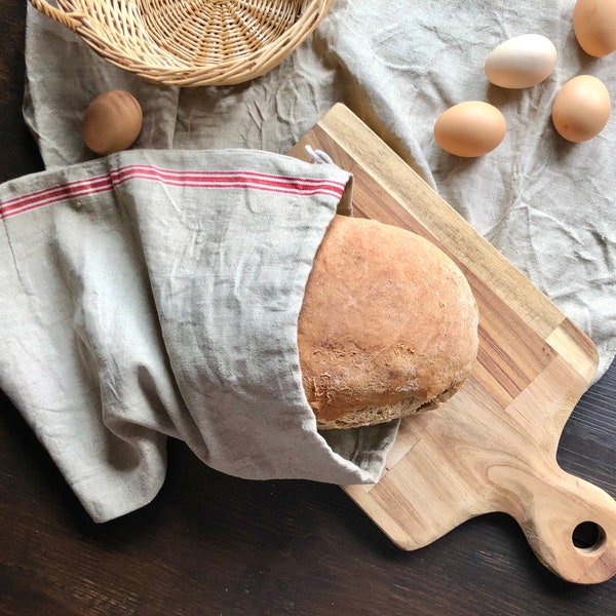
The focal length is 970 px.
1. How wide do my fingers need to spread to hold the white egg near (522,62)? Tell me briefly.
The real width of the white egg near (522,62) is roughly 41 millimeters.
2. For a 60 millimeters opening, is the loaf of bread narrow enough? Write 1 for yes and 0 for no.
0
3. will need to grip the egg shell near (470,128), how wide is it
Tell me briefly.
The egg shell near (470,128) has a width of 44 millimeters.
4. How long is the white egg near (522,62) in reality? Tell me briefly.
The true length of the white egg near (522,62), not its pixel size, is 58 millimeters.
